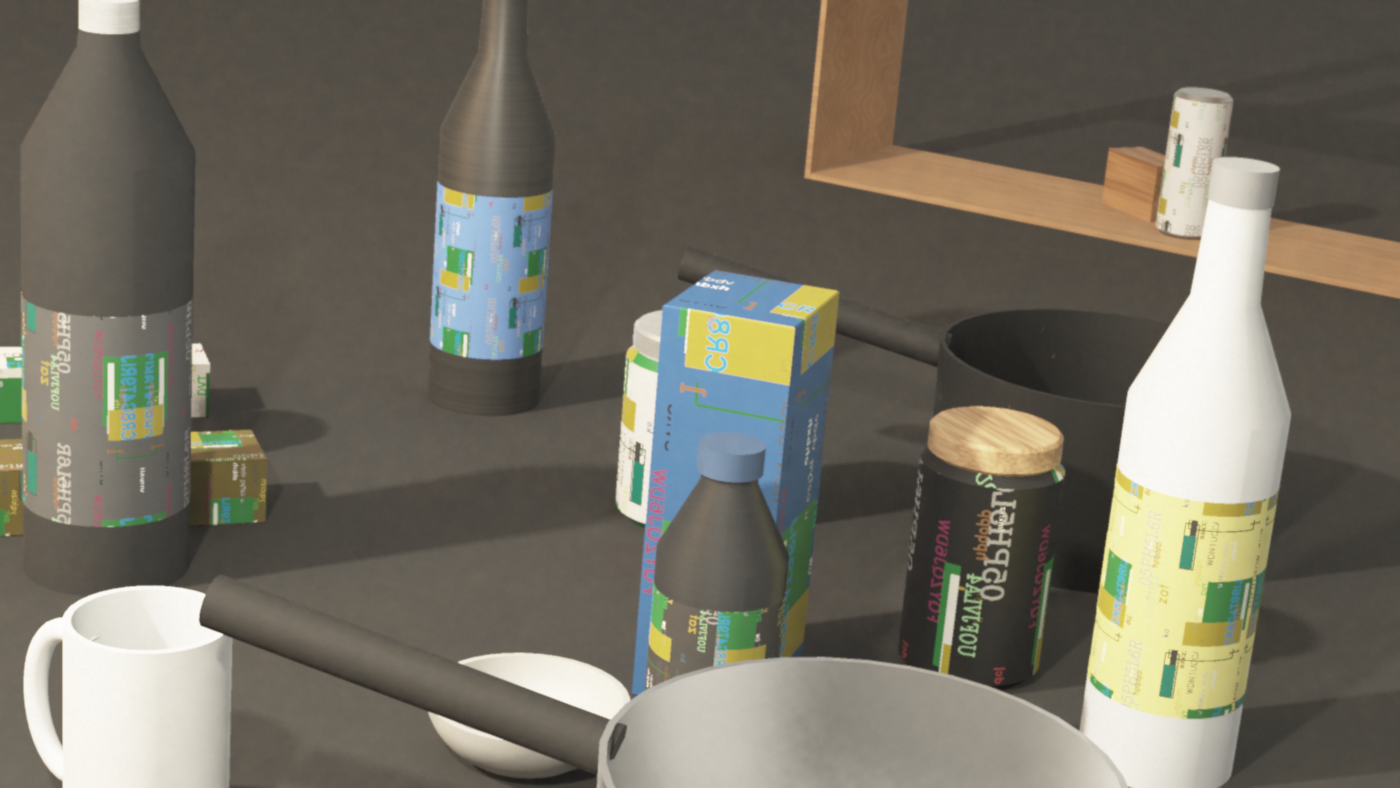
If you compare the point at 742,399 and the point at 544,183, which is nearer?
the point at 742,399

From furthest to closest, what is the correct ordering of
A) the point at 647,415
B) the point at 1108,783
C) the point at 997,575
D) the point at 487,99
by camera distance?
1. the point at 487,99
2. the point at 647,415
3. the point at 997,575
4. the point at 1108,783

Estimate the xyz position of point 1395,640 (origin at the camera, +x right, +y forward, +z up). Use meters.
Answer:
(0.394, 1.356, -0.140)

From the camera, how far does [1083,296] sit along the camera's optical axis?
6.611 ft

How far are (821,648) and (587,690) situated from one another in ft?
0.563

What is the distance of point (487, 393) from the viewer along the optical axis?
62.68 inches

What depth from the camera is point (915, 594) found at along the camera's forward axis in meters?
1.244

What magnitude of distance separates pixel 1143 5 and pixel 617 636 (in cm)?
262.7

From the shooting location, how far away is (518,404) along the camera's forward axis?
160.5 centimetres

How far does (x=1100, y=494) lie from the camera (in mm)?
1366

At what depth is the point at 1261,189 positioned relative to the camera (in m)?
1.083

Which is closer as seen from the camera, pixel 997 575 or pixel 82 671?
pixel 82 671

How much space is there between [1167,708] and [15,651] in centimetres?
56.8

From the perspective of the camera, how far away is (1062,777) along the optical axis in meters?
0.948

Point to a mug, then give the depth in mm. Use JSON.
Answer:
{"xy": [134, 692], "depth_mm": 953}

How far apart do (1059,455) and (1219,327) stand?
0.490 ft

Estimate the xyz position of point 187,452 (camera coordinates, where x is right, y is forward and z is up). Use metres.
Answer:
(-0.275, 1.285, -0.031)

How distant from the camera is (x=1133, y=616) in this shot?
1.134m
